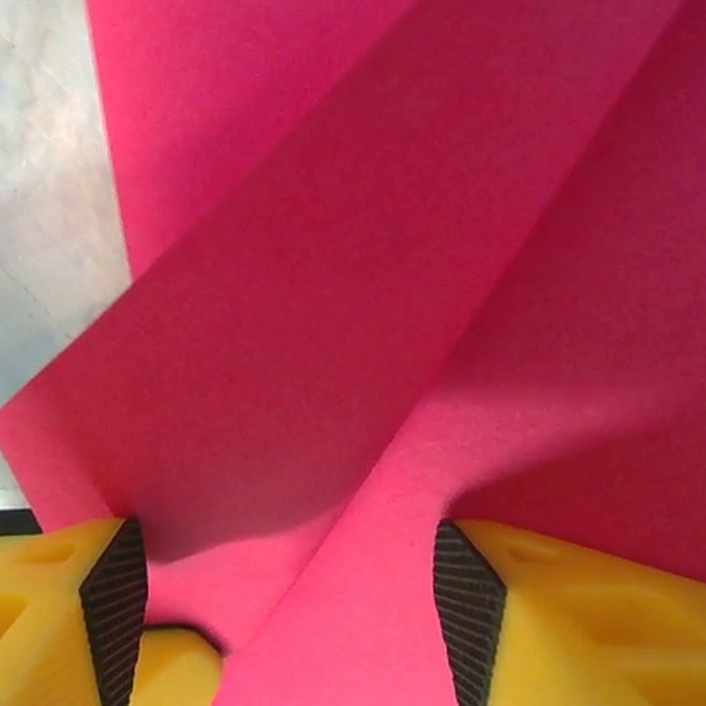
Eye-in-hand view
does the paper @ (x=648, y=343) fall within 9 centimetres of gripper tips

yes

